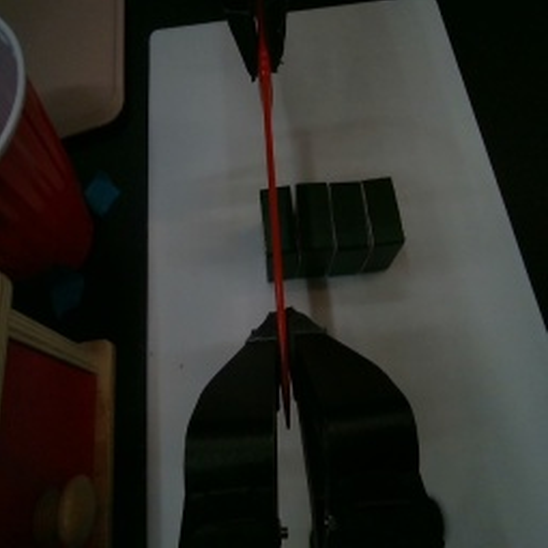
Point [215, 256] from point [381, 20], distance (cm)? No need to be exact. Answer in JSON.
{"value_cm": 22}
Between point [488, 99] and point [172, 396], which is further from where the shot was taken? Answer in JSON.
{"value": "point [488, 99]"}
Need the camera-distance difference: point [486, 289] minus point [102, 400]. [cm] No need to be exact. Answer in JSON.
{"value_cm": 3}
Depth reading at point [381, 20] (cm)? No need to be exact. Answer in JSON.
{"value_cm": 30}
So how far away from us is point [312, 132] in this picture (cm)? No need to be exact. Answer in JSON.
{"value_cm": 26}
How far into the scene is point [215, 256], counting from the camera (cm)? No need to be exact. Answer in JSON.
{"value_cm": 23}
